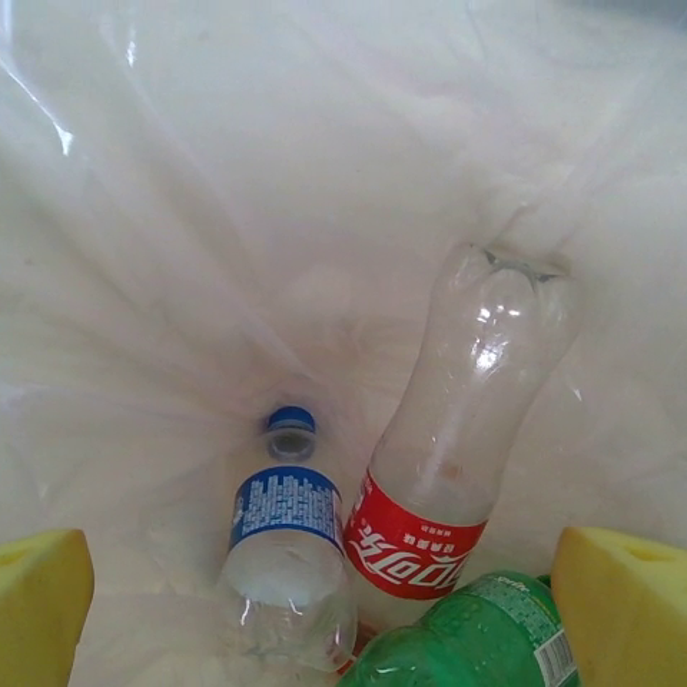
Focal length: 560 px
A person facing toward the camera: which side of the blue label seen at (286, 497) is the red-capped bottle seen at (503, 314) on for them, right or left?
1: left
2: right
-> 1
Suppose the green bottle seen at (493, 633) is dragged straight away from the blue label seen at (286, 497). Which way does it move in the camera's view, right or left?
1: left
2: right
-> 2
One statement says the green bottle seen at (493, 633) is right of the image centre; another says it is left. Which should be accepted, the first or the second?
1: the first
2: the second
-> 1
